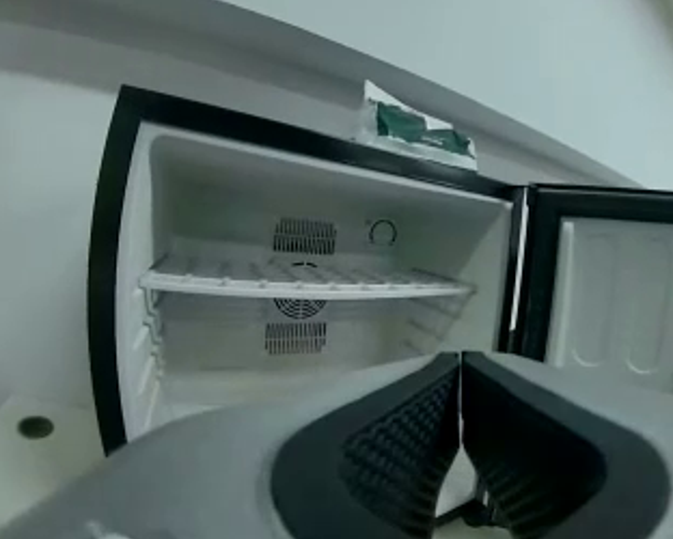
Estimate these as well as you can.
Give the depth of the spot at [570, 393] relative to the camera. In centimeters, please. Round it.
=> It's 7 cm away.
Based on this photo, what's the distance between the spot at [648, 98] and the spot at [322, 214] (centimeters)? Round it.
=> Best guess: 172 cm.
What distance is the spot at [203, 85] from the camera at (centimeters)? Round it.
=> 58 cm, roughly.
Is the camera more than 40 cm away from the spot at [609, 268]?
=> Nope
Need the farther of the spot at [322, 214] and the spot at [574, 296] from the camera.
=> I'd go with the spot at [322, 214].
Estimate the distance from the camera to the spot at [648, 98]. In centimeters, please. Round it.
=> Close to 93 cm.
